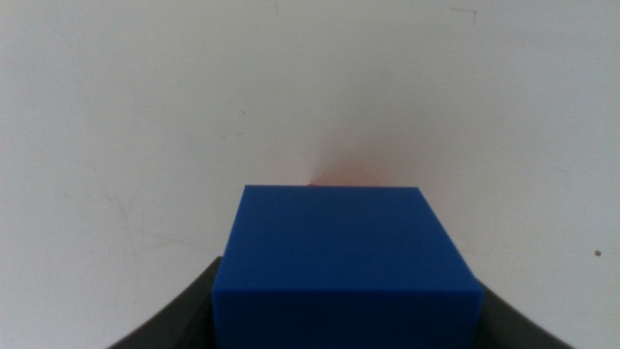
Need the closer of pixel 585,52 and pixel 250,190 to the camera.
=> pixel 250,190
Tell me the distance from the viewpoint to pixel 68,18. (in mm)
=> 229
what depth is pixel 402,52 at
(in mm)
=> 228
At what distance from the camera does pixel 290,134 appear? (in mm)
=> 232
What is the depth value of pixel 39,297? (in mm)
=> 242
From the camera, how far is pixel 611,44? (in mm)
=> 223
